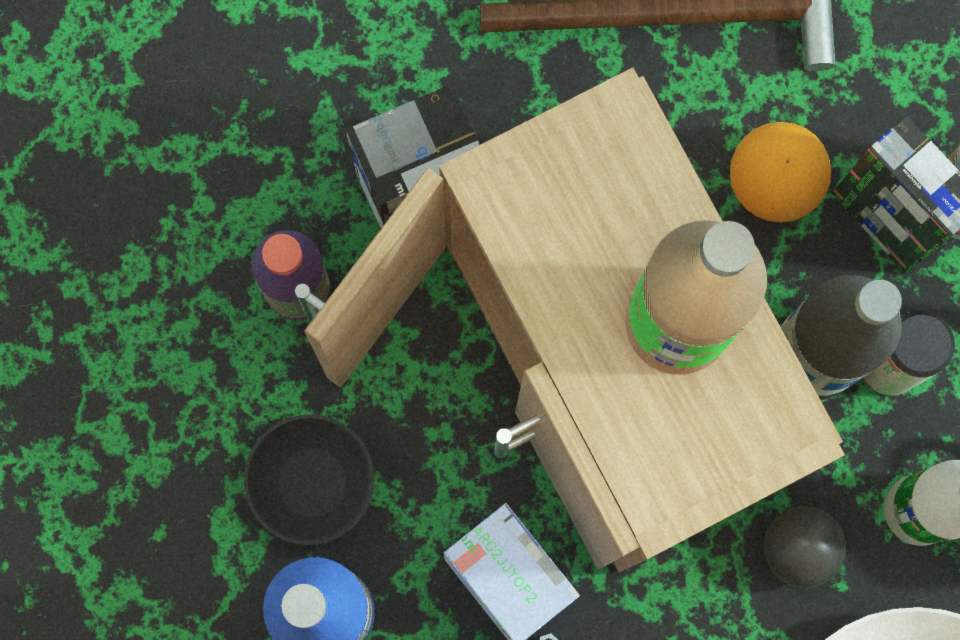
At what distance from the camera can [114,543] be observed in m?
1.834

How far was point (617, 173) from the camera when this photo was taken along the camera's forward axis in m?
1.596

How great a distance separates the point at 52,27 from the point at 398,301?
1.279 feet

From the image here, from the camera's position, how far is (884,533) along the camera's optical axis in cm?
184.1

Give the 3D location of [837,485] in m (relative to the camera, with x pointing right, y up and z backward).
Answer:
(0.299, -0.138, -1.846)

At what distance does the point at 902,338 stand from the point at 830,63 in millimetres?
277

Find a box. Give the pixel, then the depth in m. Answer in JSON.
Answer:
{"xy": [510, 575], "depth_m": 1.683}

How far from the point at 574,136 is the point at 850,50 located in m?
0.405

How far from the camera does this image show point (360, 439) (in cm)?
181.0

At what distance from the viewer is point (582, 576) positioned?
1833 mm

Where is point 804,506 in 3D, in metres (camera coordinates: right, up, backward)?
(0.265, -0.152, -1.803)

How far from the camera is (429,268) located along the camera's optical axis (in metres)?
1.864

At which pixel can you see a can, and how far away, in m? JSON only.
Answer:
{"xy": [914, 354], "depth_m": 1.728}

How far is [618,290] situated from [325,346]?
21.9 centimetres

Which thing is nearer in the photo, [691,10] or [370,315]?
[370,315]

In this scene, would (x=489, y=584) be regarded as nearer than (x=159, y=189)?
Yes

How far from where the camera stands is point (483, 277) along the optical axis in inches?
72.90

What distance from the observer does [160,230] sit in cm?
187.3

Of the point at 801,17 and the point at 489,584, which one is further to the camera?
the point at 801,17
